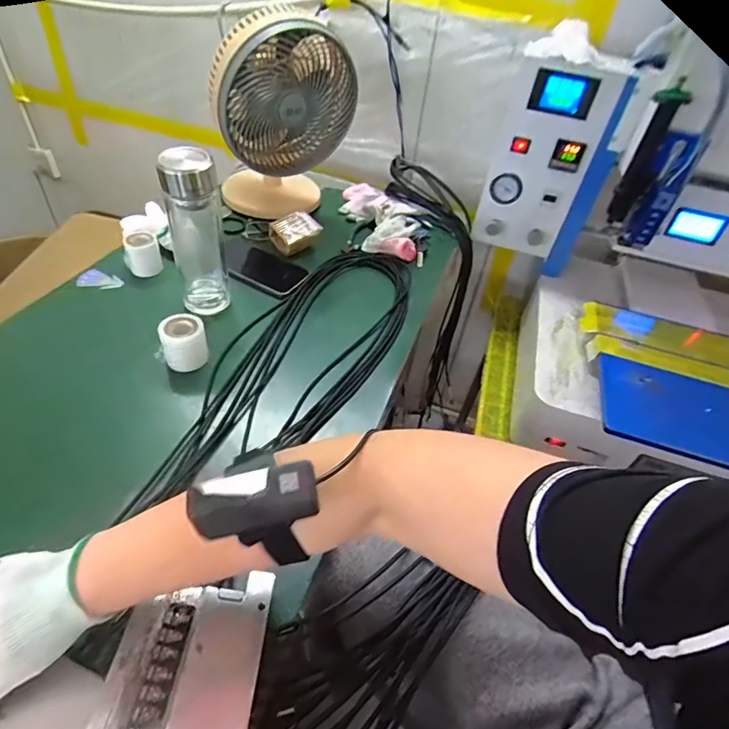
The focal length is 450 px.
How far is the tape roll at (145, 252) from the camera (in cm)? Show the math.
Edge pixels: (143, 231), (143, 278)
True span: about 7.1 cm
Apparent span = 278 - 231 = 47 px
Depth = focal length * true span / apparent span = 450 * 7.1 / 47 = 68.0 cm
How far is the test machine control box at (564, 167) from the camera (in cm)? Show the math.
Edge pixels: (606, 69), (541, 272)
True span: about 37.7 cm
Apparent span = sqrt((606 - 541)^2 + (272 - 69)^2) = 213 px
Depth = focal length * true span / apparent span = 450 * 37.7 / 213 = 79.6 cm
